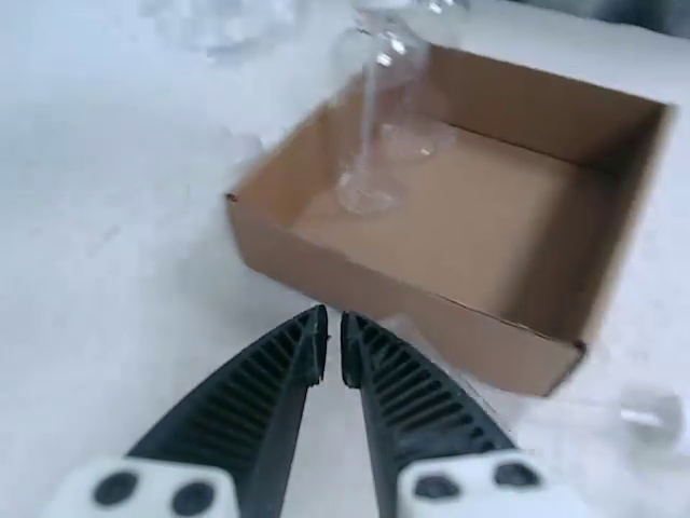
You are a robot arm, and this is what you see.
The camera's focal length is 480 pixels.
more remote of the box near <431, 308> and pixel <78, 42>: pixel <78, 42>
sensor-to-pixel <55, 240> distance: 0.27 m
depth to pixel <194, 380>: 0.22 m
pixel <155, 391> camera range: 0.21 m
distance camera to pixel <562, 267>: 0.26 m
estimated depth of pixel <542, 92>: 0.28 m
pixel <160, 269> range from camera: 0.26 m
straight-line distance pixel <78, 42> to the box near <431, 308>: 0.39 m
